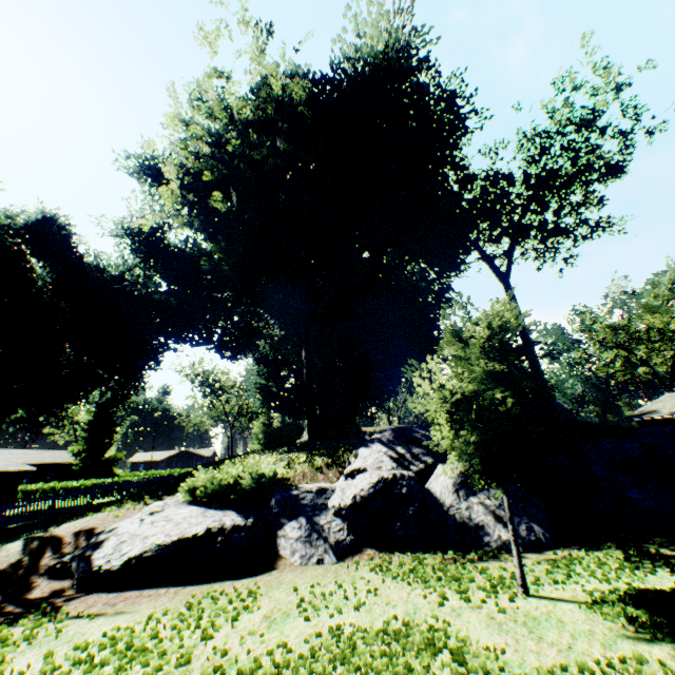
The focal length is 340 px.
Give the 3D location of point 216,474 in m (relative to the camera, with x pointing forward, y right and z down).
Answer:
(10.05, -3.60, 4.07)

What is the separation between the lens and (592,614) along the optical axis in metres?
4.62

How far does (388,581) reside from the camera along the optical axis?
6.23m

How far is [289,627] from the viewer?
4816 millimetres

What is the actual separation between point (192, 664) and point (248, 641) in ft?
2.34

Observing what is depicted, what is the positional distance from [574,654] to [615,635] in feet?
2.57

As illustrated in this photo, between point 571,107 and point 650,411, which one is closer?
point 571,107

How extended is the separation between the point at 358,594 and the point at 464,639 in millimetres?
2166

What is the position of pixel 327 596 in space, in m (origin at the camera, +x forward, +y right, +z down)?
(5.76, -0.17, 4.42)

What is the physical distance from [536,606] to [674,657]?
5.12ft

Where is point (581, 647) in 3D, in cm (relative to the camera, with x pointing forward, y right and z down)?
(392, 283, 359)

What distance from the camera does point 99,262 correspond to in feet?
91.6

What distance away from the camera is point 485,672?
3.56 metres

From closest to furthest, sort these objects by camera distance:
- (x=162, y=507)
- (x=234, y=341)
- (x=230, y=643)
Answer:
1. (x=230, y=643)
2. (x=162, y=507)
3. (x=234, y=341)

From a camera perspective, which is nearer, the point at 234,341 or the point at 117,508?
the point at 117,508

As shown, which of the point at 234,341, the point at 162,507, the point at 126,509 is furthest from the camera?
the point at 234,341

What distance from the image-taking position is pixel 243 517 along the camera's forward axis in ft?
27.7

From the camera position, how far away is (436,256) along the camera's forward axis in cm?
2634

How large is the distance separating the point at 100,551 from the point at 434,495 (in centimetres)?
782

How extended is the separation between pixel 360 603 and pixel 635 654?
3390 millimetres

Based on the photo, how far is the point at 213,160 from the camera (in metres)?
21.1

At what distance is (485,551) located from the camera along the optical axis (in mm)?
7535

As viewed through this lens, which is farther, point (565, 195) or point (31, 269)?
point (31, 269)
